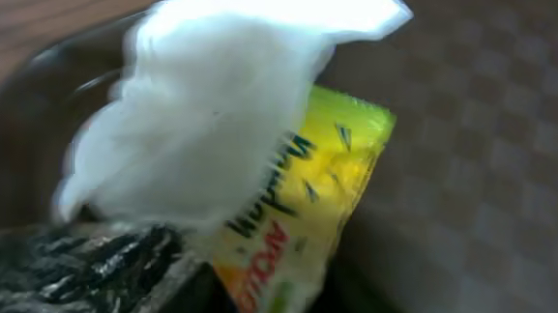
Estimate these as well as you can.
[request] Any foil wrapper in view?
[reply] Yes.
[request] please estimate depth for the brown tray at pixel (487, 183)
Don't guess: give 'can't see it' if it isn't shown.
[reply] 10.8 centimeters.
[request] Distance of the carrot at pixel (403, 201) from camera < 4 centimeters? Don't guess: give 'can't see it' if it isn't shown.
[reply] can't see it
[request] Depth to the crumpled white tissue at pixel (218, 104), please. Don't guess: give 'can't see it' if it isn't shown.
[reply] 10.6 centimeters.
